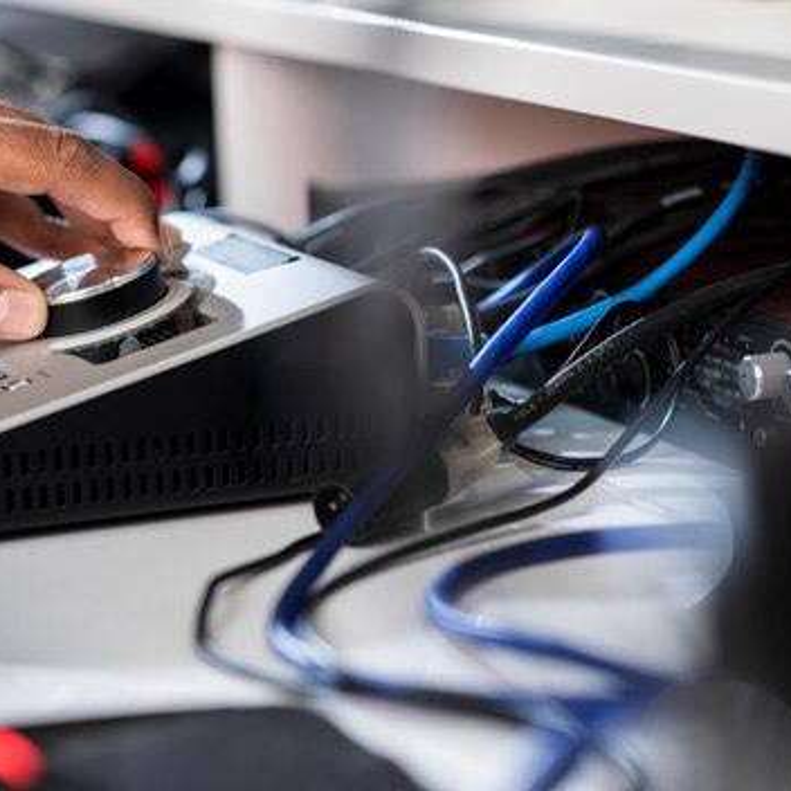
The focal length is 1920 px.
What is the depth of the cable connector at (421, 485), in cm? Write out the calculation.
Opposite edges: (324, 529), (499, 439)
Real size ~ 7.3 cm
Size in pixels = sqrt((499 - 324)**2 + (529 - 439)**2) = 197 px
Distance = focal length * real size / size in pixels = 1920 * 7.3 / 197 = 71.1 cm
